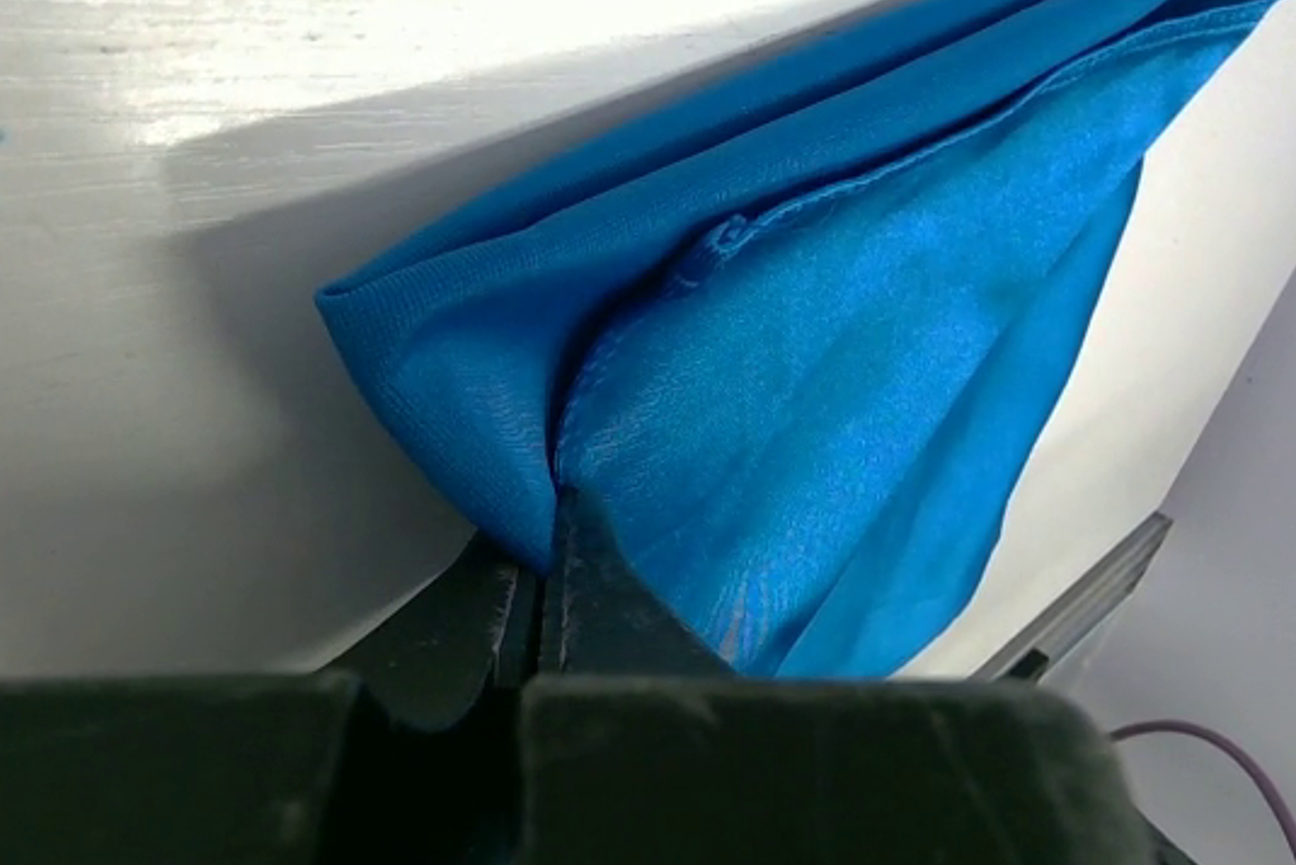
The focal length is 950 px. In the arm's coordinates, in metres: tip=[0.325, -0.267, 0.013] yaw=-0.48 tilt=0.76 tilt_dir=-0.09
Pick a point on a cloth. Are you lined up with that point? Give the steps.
Cloth: pixel (773, 318)
Spot straight below the gripper: (540, 491)
Error right in the picture: about 0.039 m
Error up in the picture: about 0.023 m
Picture right, in the arm's axes = (cos(yaw), sin(yaw)) = (cos(-0.48), sin(-0.48)) = (0.887, -0.462)
Picture up, in the arm's axes = (-sin(yaw), cos(yaw)) = (0.462, 0.887)
Move = error right * picture right + error up * picture up = 0.039 * (0.887, -0.462) + 0.023 * (0.462, 0.887) = (0.045, 0.002) m
New position = tip + move = (0.325, -0.267) + (0.045, 0.002) = (0.370, -0.265) m
Length of the move = sqrt(0.045^2 + 0.002^2) = 0.045 m
Lined up (within 0.02 m)? 0.045 >= 0.02, so no
